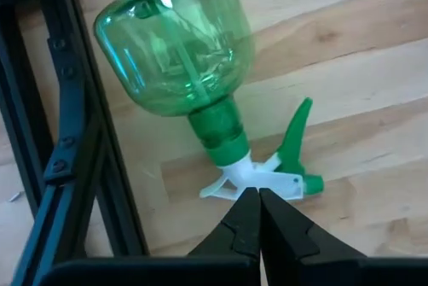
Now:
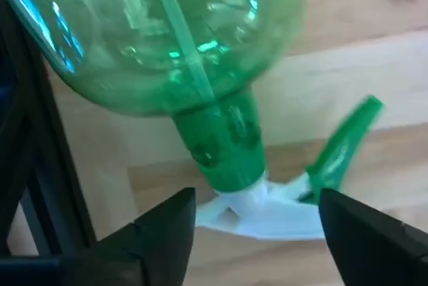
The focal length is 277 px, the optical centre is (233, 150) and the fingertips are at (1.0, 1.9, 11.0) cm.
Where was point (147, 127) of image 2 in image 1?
[171, 131]
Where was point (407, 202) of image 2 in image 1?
[355, 171]
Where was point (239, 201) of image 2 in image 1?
[234, 173]
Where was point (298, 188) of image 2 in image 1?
[273, 163]
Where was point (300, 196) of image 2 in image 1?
[274, 168]
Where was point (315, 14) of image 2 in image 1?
[274, 54]
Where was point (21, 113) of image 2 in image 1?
[97, 128]
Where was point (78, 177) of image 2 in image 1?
[127, 175]
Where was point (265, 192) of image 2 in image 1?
[251, 167]
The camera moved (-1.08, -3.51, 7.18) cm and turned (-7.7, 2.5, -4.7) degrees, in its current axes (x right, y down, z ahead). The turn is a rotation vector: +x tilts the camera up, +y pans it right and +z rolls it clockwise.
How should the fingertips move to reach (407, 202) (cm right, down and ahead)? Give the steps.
In image 1: (355, 171)
Lens distortion: small
Corrected for the turn = (355, 171) rotated by (7.7, -2.5, 4.7) degrees = (340, 143)
Shift in x = 340 - 407 = -67 px
Pixels from centre = 340 - 233 = 107 px
Depth = (focal length * move right - pixels from centre * move ahead) / shift = (277 * (-1.08) - 107 * 7.18) / (-67) = (-299.16 - 768.26) / (-67) = -1067.42 / (-67) = 15.9 cm
Right of the camera = (x - centre x) * depth / focal length = (407 - 233) * 15.9 / 277 = 10.0 cm
Down from the camera = (y - centre y) * depth / focal length = (202 - 150) * 15.9 / 277 = 3.0 cm
Offset = (right, down, depth) - fingertips = (10.0, 3.0, 15.9) - (1.0, 1.9, 11.0) = (9.0, 1.1, 4.9) cm
Would closing now pinch that exact spot? no
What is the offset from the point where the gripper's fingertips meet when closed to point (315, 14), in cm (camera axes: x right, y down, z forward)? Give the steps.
In image 1: (274, 54)
Lens distortion: small
Corrected for the turn = (274, 54) rotated by (7.7, -2.5, 4.7) degrees = (273, 14)
Shift in x = 273 - 315 = -42 px
Pixels from centre = 273 - 233 = 40 px
Depth = (focal length * move right - pixels from centre * move ahead) / shift = (277 * (-1.08) - 40 * 7.18) / (-42) = (-299.16 - 287.2) / (-42) = -586.36 / (-42) = 14.0 cm
Right of the camera = (x - centre x) * depth / focal length = (315 - 233) * 14.0 / 277 = 4.1 cm
Down from the camera = (y - centre y) * depth / focal length = (14 - 150) * 14.0 / 277 = -6.9 cm
Offset = (right, down, depth) - fingertips = (4.1, -6.9, 14.0) - (1.0, 1.9, 11.0) = (3.1, -8.8, 3.0) cm
Would closing now pinch that exact spot? no
